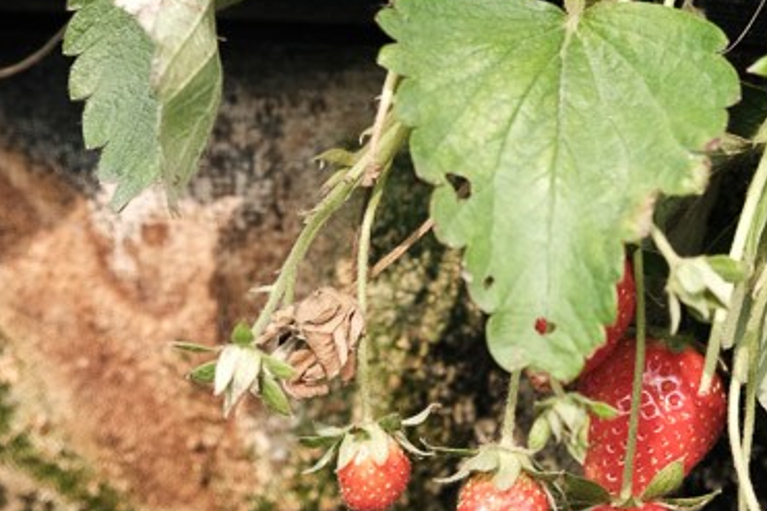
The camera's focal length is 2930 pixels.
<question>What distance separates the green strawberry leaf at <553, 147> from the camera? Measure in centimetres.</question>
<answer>roughly 62 centimetres</answer>
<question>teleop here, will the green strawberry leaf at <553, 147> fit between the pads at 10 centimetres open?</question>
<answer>yes</answer>
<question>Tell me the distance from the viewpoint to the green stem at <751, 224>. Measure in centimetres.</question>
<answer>roughly 64 centimetres</answer>
